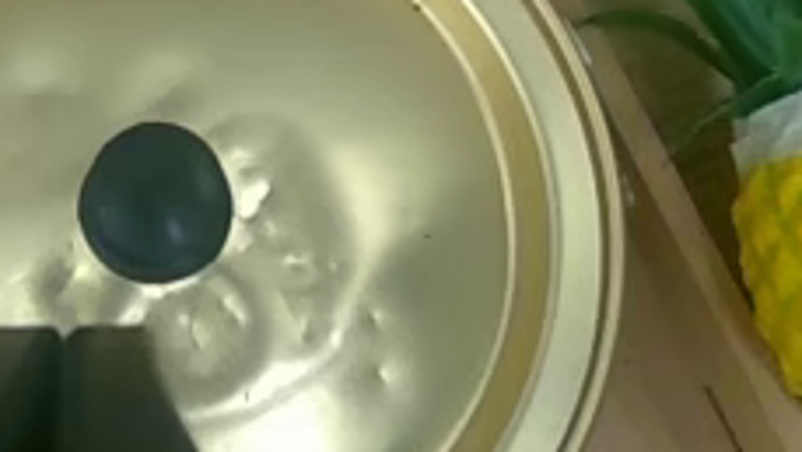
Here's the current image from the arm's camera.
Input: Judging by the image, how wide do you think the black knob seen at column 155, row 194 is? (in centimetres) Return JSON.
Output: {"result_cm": 2.6}
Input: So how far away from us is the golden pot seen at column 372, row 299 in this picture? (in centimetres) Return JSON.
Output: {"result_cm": 24.9}
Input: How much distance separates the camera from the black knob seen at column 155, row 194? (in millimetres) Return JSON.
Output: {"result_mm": 228}
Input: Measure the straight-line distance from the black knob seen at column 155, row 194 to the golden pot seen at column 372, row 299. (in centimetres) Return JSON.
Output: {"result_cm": 4.9}
